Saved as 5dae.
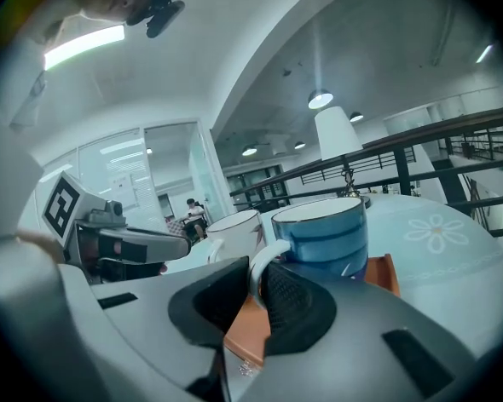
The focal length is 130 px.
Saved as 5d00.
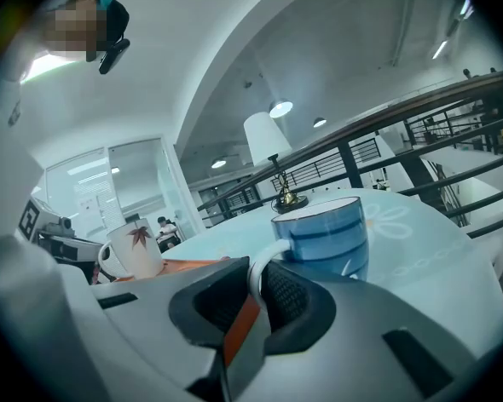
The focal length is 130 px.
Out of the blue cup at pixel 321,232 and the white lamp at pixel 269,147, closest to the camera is the blue cup.
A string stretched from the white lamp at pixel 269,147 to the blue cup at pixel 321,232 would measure 384 millimetres.
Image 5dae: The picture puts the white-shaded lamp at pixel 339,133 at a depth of 346 millimetres.
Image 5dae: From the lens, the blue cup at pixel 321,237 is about 85 millimetres away.
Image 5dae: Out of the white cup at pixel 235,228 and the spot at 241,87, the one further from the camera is the spot at 241,87.
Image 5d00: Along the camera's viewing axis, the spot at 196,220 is 1952 millimetres out.
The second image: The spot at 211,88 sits 1138 millimetres from the camera.
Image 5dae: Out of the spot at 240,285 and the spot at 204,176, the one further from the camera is the spot at 204,176.
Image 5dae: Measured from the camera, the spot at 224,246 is 143 millimetres away.
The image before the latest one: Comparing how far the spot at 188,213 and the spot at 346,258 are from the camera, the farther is the spot at 188,213.
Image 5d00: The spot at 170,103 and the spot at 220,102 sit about 1145 millimetres from each other.
